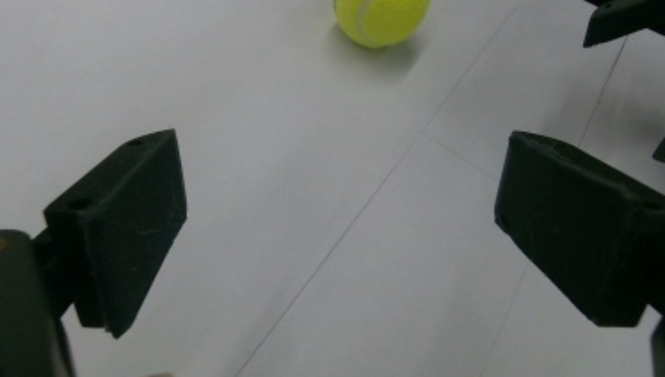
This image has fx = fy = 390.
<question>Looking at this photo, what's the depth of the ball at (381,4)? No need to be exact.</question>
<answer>0.24 m</answer>
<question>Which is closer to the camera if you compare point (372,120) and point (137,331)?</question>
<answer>point (137,331)</answer>
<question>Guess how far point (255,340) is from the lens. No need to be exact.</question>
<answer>0.18 m</answer>
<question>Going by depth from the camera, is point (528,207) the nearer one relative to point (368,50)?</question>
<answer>yes</answer>
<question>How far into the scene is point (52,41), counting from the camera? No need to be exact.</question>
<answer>0.24 m</answer>
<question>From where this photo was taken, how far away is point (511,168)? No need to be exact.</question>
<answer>0.10 m</answer>
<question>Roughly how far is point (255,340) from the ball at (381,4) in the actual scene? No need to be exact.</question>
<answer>0.21 m</answer>
